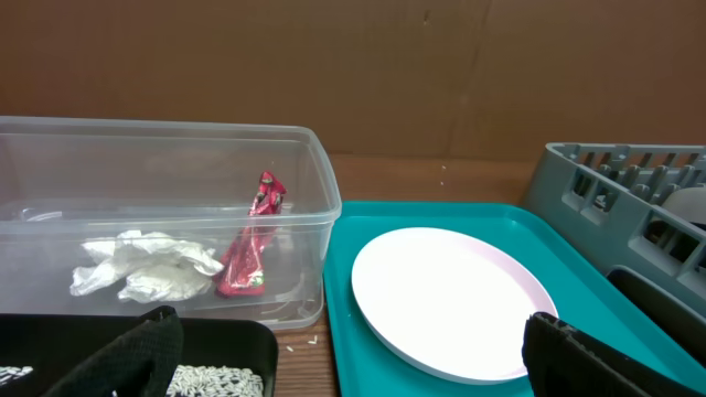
### Tell me the along-axis distance from the gripper's tips to the teal tray located at x=353, y=332. I need it in cm.
14.9cm

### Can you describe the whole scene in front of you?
A clear plastic container holding a crumpled white item and a red wrapper stands on the left, behind a black tray with small white rice-like pieces in it. A white plate rests on a teal tray in the middle, and a grey rack stands on the right. Your two dark gripper fingers show at the bottom, and there is a plain brown surface behind everything.

### The gripper tips — how far from the plate located at x=447, y=298? I need it in cm.
26.3cm

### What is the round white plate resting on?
The plate is resting on the teal tray.

### left/right + up/down from the gripper's centerline to the black tray located at x=222, y=332
I need it in cm.
left by 8.9cm and down by 11.5cm

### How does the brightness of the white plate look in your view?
Very bright, nearly washed out.

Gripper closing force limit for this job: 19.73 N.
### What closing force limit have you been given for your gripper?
My gripper's closing force limit is 19.73 N.

